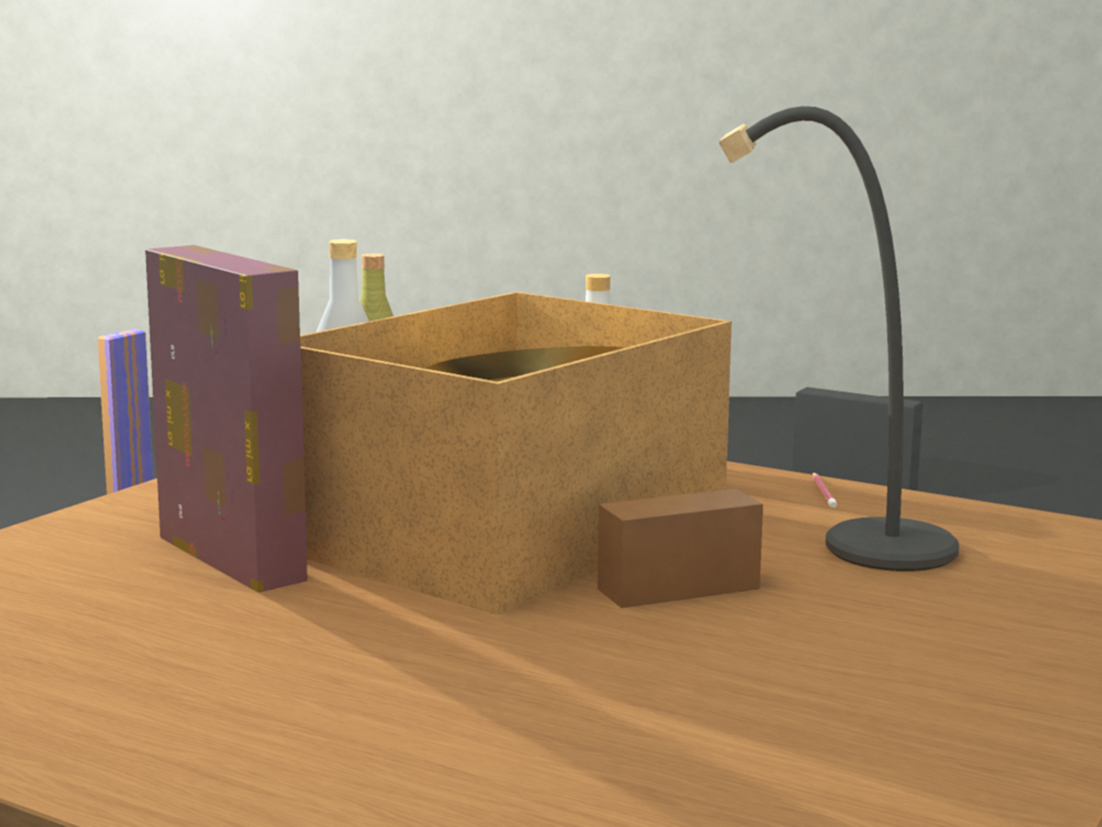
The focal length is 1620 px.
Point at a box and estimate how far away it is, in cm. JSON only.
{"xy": [229, 412], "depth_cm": 154.6}
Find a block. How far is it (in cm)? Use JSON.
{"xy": [679, 547], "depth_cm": 152.9}
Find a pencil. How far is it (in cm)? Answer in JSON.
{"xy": [825, 491], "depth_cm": 187.5}
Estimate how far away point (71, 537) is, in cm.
171.5
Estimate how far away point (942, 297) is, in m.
5.123
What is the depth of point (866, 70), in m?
4.945
